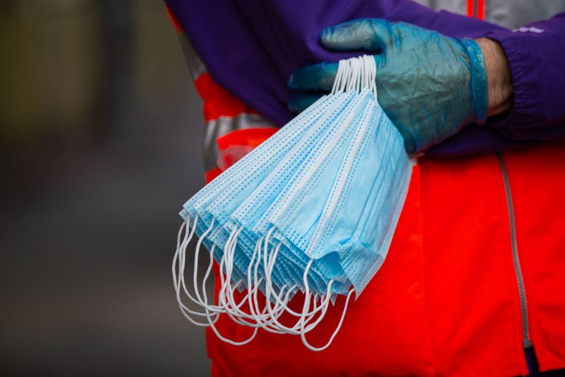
> The white elastic ear loop at (180, 274) length (cm)? A rough figure will do.
Approx. 8 centimeters.
> How wide must the gripper open to fit around the blue latex glove at (406, 78) (cm)? A rough figure will do.
Approx. 11 centimeters.
> What is the maximum extent of the sleeve cuff at (518, 88) (cm)? A rough figure will do.
Approx. 10 centimeters.
